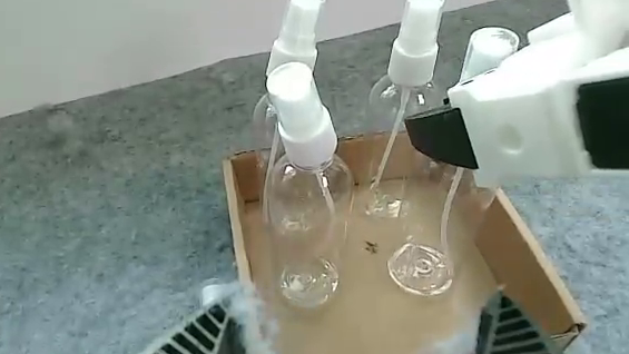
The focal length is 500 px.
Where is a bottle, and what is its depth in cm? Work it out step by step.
Position in the image: (311, 185)
Edges: (269, 184), (352, 186)
Size in pixels = √((352 - 269)² + (186 - 184)²) = 83 px
True size ≈ 4.0 cm
Distance from the camera = focal length · true size / size in pixels = 500 · 4.0 / 83 = 24.1 cm
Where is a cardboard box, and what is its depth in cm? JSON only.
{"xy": [360, 347], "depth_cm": 26.8}
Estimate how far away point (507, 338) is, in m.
0.11
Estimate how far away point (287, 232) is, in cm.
24.9
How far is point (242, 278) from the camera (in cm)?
25.4
